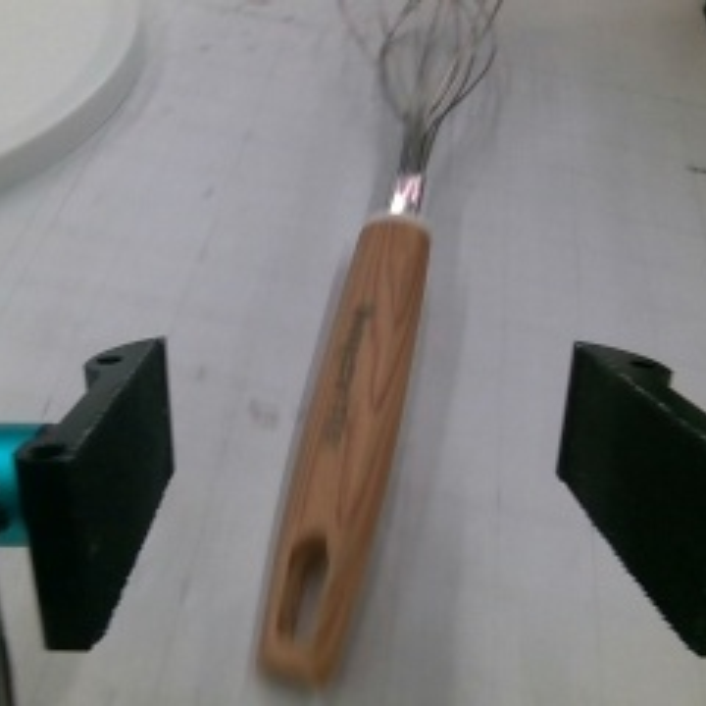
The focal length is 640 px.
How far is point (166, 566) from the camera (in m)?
0.15
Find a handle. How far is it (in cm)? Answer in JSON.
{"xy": [345, 445], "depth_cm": 14.8}
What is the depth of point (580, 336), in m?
0.20
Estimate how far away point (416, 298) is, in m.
0.17
